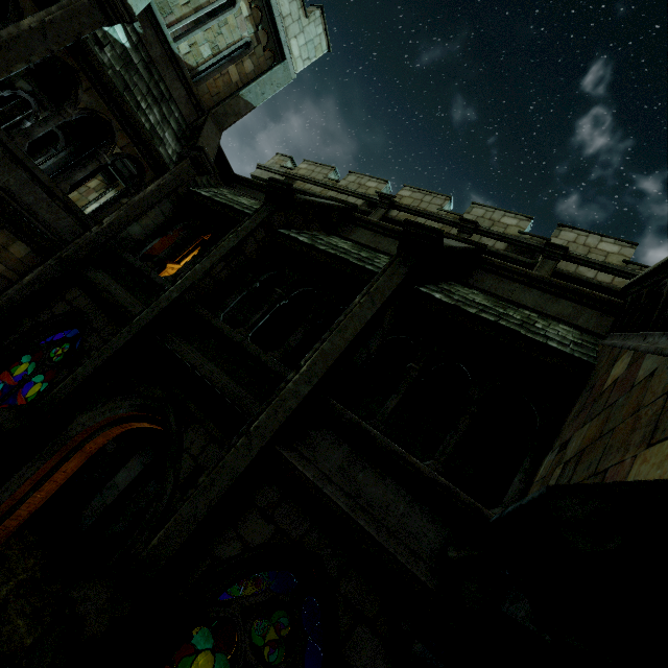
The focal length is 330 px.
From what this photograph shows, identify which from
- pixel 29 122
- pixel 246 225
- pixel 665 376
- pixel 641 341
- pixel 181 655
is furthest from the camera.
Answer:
pixel 29 122

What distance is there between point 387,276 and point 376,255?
7.06 ft

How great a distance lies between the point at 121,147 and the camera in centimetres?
788

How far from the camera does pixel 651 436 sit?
1685 mm

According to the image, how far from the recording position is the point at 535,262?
10.5m

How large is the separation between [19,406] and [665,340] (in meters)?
8.46

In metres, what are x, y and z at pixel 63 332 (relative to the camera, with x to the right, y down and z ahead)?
(-5.95, -0.03, 7.34)

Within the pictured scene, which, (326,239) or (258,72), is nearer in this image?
(326,239)

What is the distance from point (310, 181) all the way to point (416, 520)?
1531 centimetres

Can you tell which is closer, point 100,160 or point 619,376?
point 619,376

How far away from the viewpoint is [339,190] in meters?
14.8

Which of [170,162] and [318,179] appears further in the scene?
[318,179]

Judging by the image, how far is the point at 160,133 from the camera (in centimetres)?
835

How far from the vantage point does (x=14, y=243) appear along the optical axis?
7113mm

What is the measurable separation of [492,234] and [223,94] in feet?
31.9

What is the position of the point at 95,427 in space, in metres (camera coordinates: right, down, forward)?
(-4.05, 1.59, 5.67)

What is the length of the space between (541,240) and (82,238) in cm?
1307

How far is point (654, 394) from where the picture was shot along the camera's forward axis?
1.95m

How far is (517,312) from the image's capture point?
580 cm

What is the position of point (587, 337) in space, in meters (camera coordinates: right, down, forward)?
(4.14, 0.06, 5.46)

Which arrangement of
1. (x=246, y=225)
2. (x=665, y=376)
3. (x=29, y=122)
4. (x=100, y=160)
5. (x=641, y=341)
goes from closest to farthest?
(x=665, y=376)
(x=641, y=341)
(x=246, y=225)
(x=100, y=160)
(x=29, y=122)

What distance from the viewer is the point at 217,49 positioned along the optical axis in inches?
377

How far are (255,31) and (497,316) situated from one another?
37.0ft
